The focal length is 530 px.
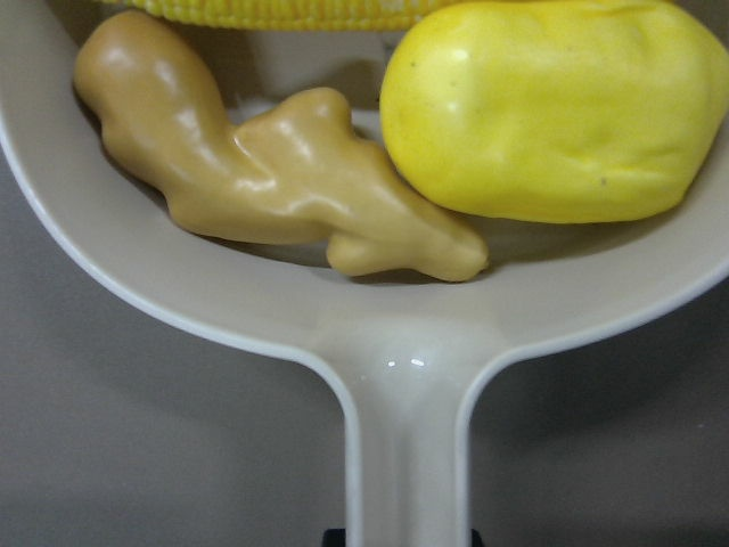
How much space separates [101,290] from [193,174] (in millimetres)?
66

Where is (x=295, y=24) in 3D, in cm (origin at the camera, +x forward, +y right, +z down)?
(15.1, -2.0, -7.2)

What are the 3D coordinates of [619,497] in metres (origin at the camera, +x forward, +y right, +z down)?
(0.211, 0.101, 0.088)

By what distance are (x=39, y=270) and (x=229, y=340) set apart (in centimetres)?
9.9

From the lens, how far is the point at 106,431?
193 mm

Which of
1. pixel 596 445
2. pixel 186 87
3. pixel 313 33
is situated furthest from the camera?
pixel 596 445

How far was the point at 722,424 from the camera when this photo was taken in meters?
0.214

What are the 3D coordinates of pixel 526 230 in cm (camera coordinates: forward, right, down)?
(18.0, 5.5, -1.6)

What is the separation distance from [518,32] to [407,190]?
0.168 ft

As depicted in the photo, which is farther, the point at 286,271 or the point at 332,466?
the point at 332,466

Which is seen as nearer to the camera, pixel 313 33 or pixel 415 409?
pixel 415 409

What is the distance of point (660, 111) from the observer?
13.3 centimetres

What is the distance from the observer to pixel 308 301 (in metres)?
0.164

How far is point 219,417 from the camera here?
0.195 m

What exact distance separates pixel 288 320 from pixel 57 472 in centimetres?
11.3

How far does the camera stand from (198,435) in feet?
0.640

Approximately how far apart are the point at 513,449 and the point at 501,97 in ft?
0.449

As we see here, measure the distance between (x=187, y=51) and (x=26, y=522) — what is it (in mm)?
174

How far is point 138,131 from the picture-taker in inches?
6.16

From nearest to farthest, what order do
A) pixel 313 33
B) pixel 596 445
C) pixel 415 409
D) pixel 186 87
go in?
pixel 415 409 → pixel 186 87 → pixel 313 33 → pixel 596 445

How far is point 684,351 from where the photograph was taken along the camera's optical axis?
8.36 inches

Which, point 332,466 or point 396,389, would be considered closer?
point 396,389

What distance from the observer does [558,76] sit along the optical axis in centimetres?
13.0
